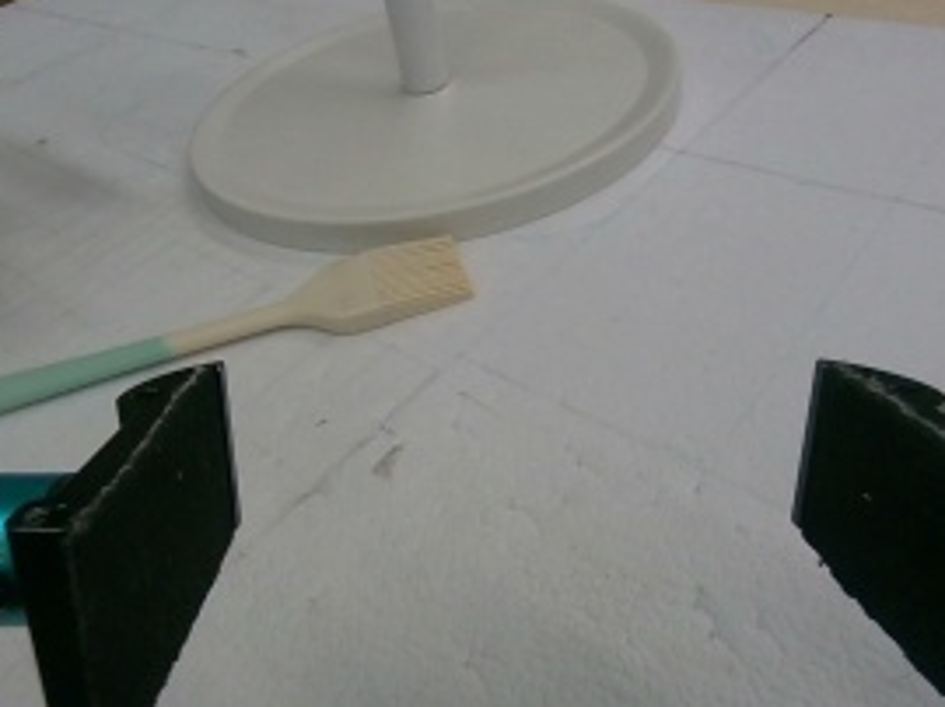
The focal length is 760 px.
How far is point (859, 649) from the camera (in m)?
0.138
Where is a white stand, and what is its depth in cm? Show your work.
Pixel: (449, 106)
Edges: (196, 126), (675, 68)
Size in pixels = √((675 - 196)² + (126 - 68)²) = 482 px
Real size ≈ 20.4 cm
Distance = focal length × real size / size in pixels = 760 × 20.4 / 482 = 32.2 cm
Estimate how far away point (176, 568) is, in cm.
8.3
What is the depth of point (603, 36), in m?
0.329
